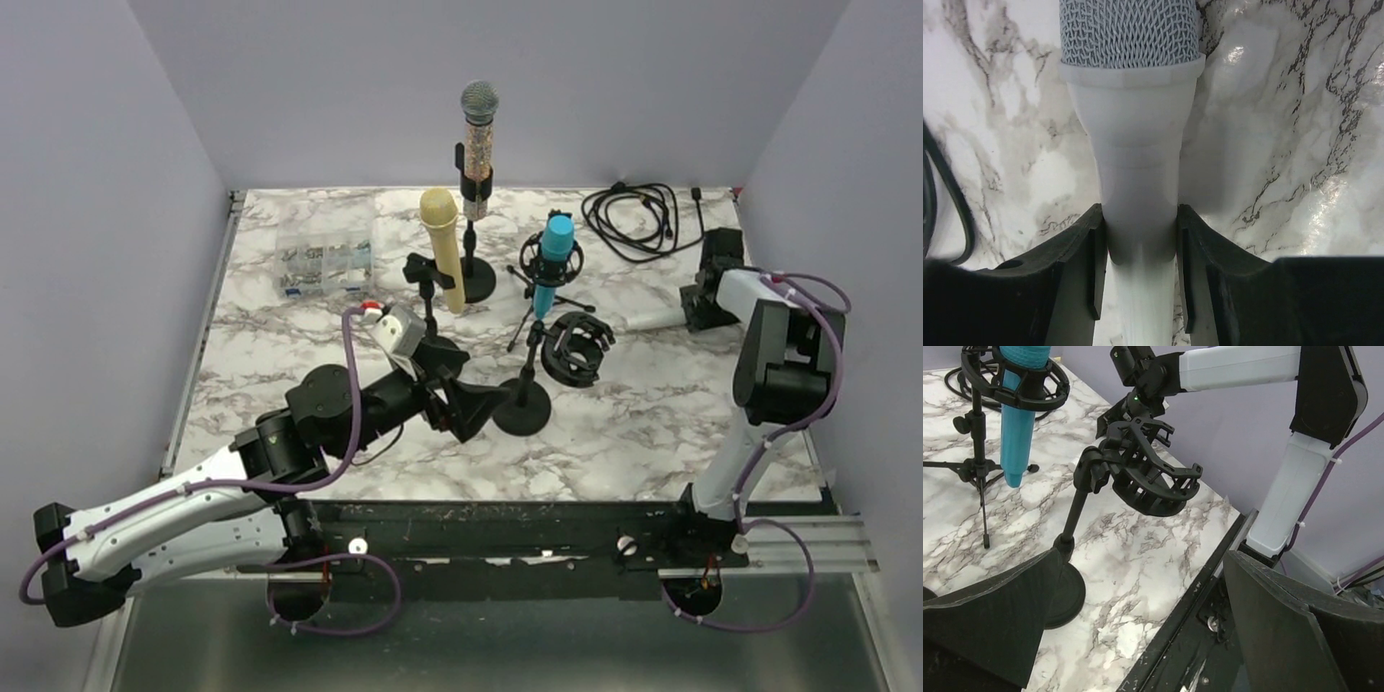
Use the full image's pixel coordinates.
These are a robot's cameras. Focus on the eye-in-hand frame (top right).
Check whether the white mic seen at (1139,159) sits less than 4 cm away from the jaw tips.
No.
